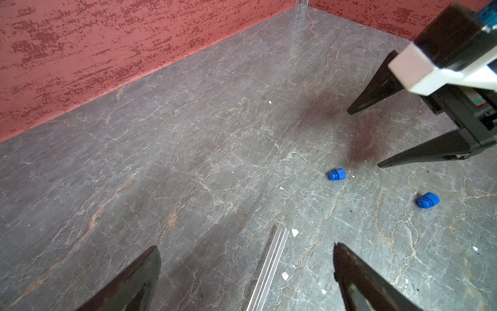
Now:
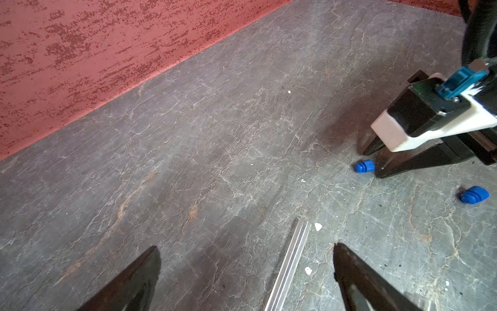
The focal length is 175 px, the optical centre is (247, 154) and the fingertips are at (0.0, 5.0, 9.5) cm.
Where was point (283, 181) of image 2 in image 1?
[263, 188]
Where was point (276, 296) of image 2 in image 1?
[255, 303]
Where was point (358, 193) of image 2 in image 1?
[331, 200]
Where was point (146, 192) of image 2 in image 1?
[122, 200]
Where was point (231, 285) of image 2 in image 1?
[209, 295]
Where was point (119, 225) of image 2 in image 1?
[90, 237]
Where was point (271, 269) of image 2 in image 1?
[250, 276]
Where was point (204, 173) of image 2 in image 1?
[184, 181]
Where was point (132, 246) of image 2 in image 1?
[104, 259]
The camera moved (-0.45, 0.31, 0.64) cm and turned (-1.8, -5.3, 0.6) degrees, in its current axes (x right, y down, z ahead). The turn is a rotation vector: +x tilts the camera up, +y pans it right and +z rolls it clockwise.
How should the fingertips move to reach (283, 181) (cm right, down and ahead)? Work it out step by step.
Same point in image 1: (263, 188)
Lens distortion: small
Without the rotation = (263, 188) rotated by (1.8, 5.3, -0.6) degrees = (280, 182)
Shift in x = 280 - 283 = -3 px, too small to triangulate
Estimated depth ≈ 25.7 cm
Right of the camera ≈ 5.3 cm
Down from the camera ≈ 3.7 cm
Offset = (right, down, depth) - fingertips = (5.3, 3.7, 25.7) - (0.0, 5.0, 9.5) = (5.3, -1.3, 16.2) cm
Would the fingertips close on that exact spot? no
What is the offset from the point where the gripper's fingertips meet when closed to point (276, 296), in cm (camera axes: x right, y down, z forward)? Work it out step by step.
Same point in image 1: (255, 303)
Lens distortion: small
Without the rotation = (255, 303) rotated by (1.8, 5.3, -0.6) degrees = (272, 295)
Shift in x = 272 - 276 = -4 px, too small to triangulate
Estimated depth ≈ 19.0 cm
Right of the camera ≈ 3.2 cm
Down from the camera ≈ 14.4 cm
Offset = (right, down, depth) - fingertips = (3.2, 14.4, 19.0) - (0.0, 5.0, 9.5) = (3.2, 9.4, 9.5) cm
Would the fingertips close on that exact spot? no
